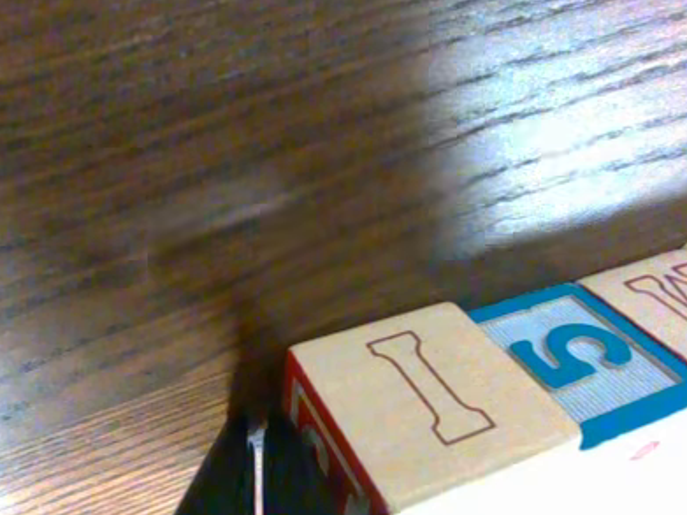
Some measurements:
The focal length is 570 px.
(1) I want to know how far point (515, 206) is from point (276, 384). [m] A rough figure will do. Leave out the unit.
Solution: 0.05
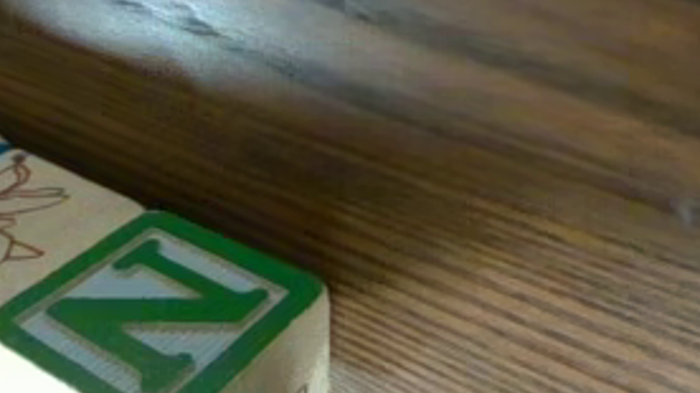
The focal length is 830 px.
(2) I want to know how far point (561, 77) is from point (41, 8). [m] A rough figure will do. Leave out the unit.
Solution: 0.07
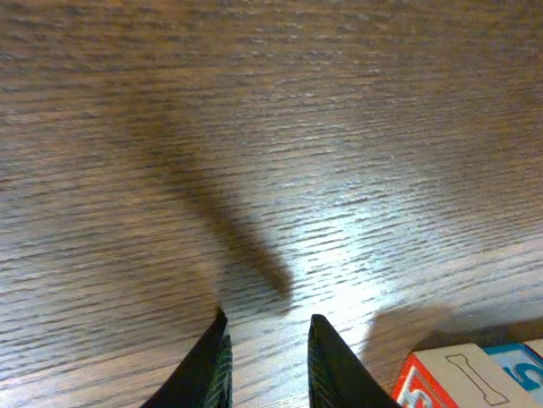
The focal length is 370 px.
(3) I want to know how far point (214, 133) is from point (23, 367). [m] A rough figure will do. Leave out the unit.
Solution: 0.07
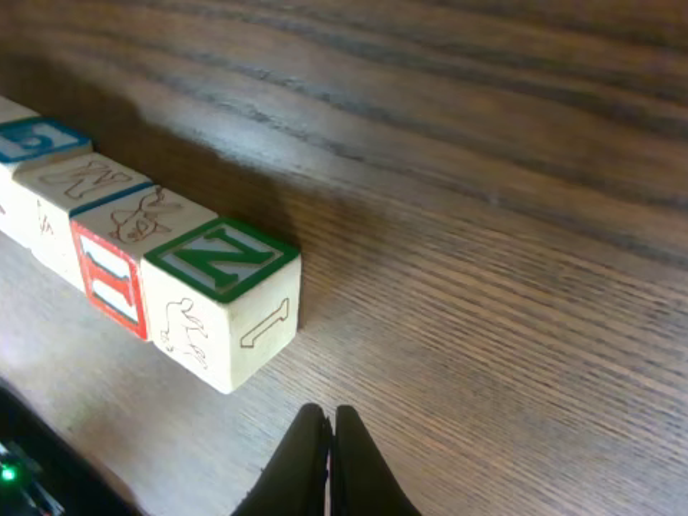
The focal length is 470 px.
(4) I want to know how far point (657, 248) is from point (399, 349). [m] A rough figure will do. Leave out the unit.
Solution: 0.06
